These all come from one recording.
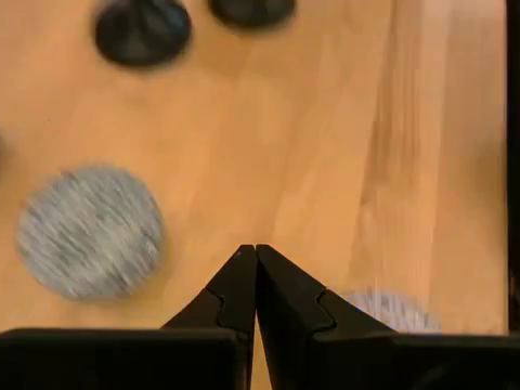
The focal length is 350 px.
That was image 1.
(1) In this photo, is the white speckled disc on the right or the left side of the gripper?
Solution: left
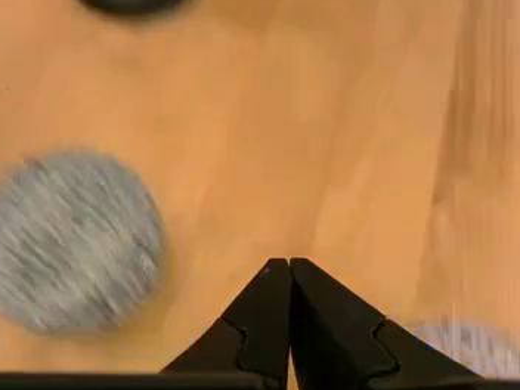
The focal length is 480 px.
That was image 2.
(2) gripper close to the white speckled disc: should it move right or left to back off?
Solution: right
